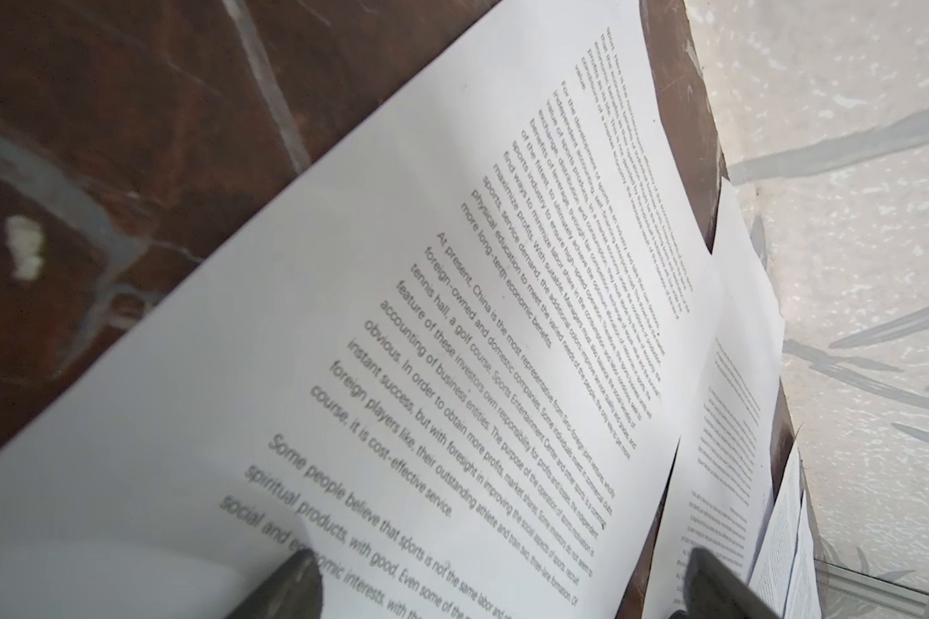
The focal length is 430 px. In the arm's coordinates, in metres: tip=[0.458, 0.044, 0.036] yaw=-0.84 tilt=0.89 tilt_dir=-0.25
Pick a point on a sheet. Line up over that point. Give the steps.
Sheet: at (404, 391)
Going straight down, the gripper lands at: (403, 525)
Error right in the image: about 0.001 m
Error up in the image: about 0.034 m
Image right, in the arm's axes = (cos(yaw), sin(yaw)) = (cos(-0.84), sin(-0.84)) = (0.667, -0.745)
Image up, in the arm's axes = (-sin(yaw), cos(yaw)) = (0.745, 0.667)
Move = error right * image right + error up * image up = 0.001 * (0.667, -0.745) + 0.034 * (0.745, 0.667) = (0.026, 0.022) m
Goal = tip + move = (0.458, 0.044) + (0.026, 0.022) = (0.484, 0.066) m
Length of the move = sqrt(0.026^2 + 0.022^2) = 0.034 m
Already lined up (within 0.02 m)? 0.034 >= 0.02, so no
